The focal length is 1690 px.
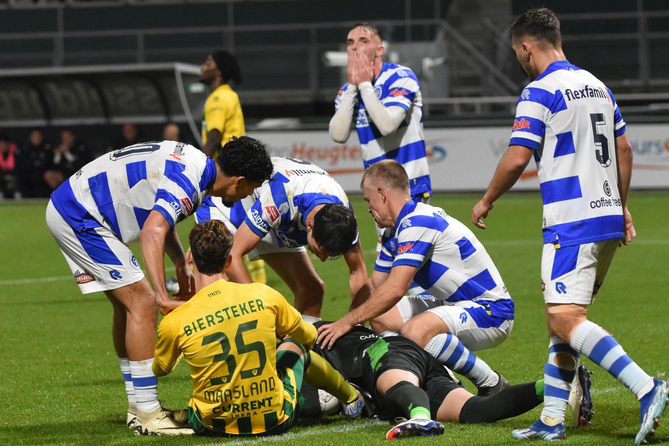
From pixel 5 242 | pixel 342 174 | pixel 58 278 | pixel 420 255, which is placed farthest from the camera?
pixel 342 174

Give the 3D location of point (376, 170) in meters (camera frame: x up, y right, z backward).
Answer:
(0.31, 0.25, -10.03)

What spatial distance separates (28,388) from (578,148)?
14.6 ft

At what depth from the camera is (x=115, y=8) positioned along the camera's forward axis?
5827 centimetres

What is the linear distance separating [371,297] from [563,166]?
1.60 m

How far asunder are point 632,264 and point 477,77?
28441mm

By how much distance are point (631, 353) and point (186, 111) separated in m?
33.1

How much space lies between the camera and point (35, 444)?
27.5ft

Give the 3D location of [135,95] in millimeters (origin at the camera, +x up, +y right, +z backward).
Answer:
(3458, -5424, -45996)

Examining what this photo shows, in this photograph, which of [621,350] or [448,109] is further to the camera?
[448,109]

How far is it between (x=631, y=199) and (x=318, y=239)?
2897 centimetres

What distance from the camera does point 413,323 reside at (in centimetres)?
978

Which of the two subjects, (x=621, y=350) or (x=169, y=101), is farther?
(x=169, y=101)

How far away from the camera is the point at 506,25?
168ft

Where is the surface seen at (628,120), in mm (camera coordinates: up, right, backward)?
(2361, 6804, -39052)

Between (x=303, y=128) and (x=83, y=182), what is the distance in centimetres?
3213

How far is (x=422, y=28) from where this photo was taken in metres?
49.2

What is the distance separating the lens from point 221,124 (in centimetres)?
1887

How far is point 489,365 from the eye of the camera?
11.7 m

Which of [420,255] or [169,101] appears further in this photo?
[169,101]

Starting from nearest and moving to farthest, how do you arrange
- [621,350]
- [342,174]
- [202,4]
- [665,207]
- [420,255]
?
1. [621,350]
2. [420,255]
3. [665,207]
4. [342,174]
5. [202,4]

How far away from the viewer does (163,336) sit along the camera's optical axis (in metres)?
8.23

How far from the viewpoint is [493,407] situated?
28.3 ft
